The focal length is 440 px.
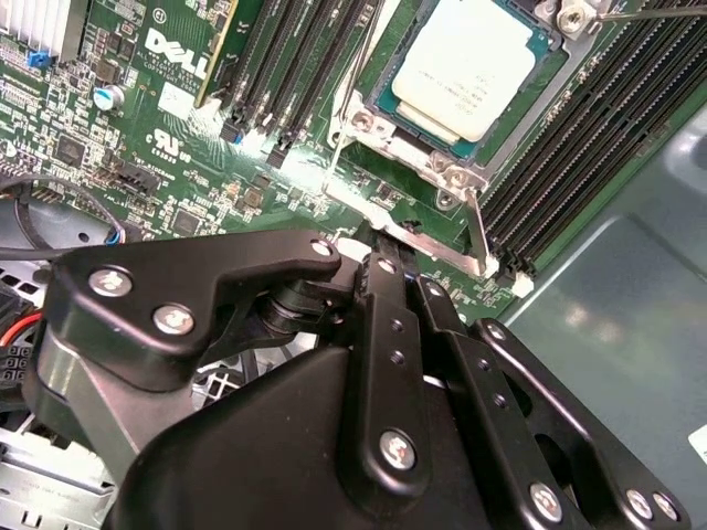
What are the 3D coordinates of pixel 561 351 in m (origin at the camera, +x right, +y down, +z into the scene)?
(0.089, 0.038, 0.184)

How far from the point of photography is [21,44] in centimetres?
17.4

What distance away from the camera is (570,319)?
0.618 ft

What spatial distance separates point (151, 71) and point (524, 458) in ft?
0.617

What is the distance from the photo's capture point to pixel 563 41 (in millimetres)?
162

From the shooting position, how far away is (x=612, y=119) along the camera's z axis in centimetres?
17.7

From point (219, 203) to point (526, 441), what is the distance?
0.557 ft

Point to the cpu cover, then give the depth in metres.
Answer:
[371,122], 0.177 metres

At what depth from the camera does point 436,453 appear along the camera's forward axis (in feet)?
0.247

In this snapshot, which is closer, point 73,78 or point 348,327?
point 348,327

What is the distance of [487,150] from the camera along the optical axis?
18.6cm

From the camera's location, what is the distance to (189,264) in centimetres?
8.2

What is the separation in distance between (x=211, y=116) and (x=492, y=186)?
12.1 centimetres

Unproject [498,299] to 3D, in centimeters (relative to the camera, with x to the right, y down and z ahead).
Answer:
(7.6, 1.9, 22.6)

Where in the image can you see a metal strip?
(420, 237)

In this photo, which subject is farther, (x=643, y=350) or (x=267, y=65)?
(x=267, y=65)

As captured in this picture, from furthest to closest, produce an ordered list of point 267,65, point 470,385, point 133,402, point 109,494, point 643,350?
point 109,494, point 267,65, point 643,350, point 470,385, point 133,402

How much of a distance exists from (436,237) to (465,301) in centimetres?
4.1

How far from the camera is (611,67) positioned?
166mm
